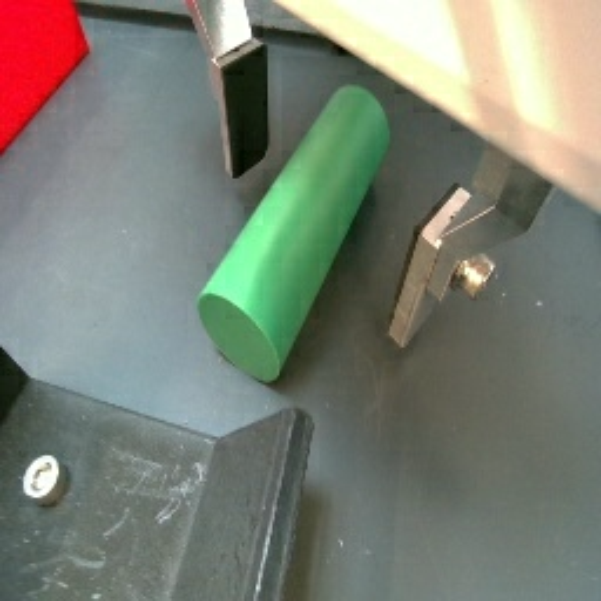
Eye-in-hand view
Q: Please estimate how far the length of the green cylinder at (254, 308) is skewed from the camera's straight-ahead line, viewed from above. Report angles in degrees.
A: 30
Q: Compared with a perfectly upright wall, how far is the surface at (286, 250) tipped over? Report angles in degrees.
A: 66
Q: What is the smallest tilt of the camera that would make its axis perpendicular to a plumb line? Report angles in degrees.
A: 52
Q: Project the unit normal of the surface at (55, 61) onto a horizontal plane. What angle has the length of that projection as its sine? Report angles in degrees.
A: 89
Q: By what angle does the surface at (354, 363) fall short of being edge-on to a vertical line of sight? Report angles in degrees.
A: 90
